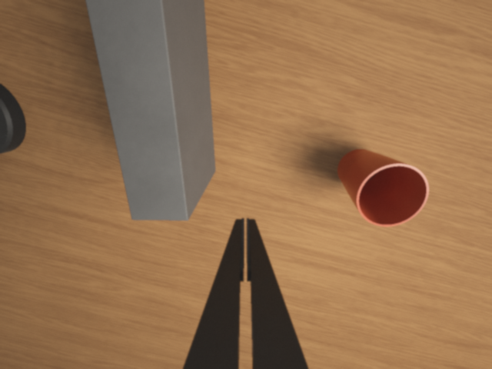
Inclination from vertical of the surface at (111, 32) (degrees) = 90
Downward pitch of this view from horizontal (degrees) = 69
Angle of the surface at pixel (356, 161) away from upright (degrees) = 5
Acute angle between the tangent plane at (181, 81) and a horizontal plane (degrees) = 90
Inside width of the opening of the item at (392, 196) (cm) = 5.5
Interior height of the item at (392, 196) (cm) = 7.8
